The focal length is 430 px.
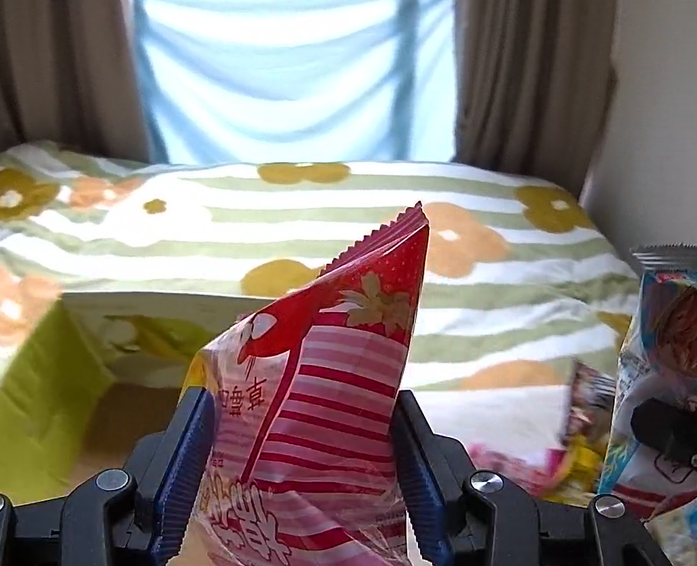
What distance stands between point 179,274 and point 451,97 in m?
1.11

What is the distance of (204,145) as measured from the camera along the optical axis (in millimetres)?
1461

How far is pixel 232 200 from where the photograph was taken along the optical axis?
3.527 ft

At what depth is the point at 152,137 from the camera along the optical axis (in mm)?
1422

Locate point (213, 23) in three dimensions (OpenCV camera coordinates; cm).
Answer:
(-42.2, -86.9, 120.8)

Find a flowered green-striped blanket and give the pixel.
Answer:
[230, 225]

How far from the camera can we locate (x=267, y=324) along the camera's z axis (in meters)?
0.11

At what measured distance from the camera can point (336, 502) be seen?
0.10 m

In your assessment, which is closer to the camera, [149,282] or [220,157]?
[149,282]

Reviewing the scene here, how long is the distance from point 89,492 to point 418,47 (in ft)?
5.03

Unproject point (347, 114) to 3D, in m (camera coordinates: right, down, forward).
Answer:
(0.004, -0.591, 1.448)

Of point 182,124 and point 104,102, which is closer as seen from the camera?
point 104,102

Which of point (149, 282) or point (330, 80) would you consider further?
point (330, 80)

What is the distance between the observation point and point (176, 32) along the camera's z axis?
1.21 metres

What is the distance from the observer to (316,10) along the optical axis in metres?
1.23

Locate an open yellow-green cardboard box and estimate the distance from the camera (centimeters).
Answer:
(33, 414), 30.3 centimeters

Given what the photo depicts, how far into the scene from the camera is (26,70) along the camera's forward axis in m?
1.03

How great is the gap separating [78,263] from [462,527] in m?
1.02

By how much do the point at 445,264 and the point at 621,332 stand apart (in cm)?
41.7
